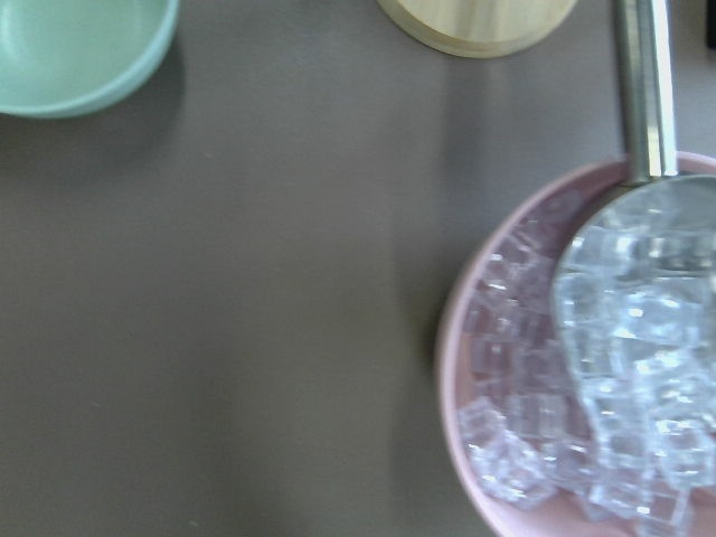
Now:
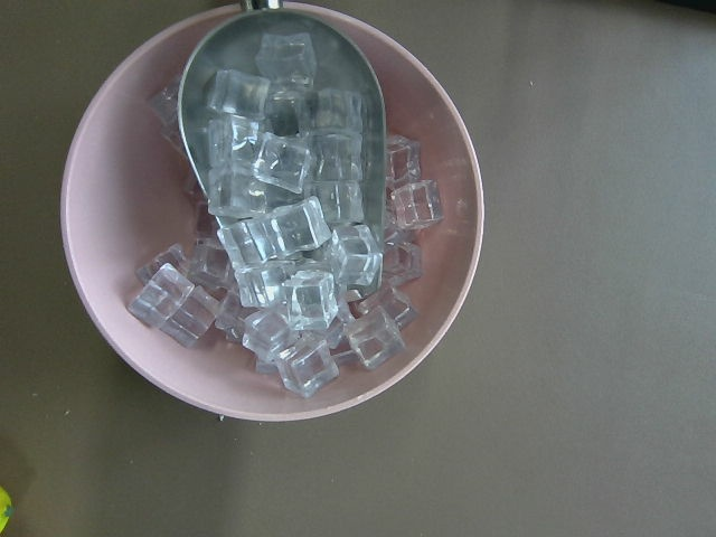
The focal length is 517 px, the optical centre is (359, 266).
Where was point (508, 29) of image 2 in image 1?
out of view
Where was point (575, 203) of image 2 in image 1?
out of view
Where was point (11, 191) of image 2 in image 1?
[263, 354]
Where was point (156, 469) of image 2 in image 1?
out of view
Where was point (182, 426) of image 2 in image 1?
out of view
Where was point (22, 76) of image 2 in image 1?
[258, 227]
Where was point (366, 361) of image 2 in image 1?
out of view
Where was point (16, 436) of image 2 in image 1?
out of view
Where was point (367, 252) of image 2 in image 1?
out of view
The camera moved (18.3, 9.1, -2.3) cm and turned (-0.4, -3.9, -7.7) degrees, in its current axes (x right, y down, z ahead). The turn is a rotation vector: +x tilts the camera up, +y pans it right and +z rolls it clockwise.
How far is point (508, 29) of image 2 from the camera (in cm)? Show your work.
Same point in image 1: out of view, so can't triangulate
Estimated depth ≈ 35.3 cm
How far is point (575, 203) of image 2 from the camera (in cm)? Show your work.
Same point in image 1: out of view, so can't triangulate
Estimated depth ≈ 35.6 cm
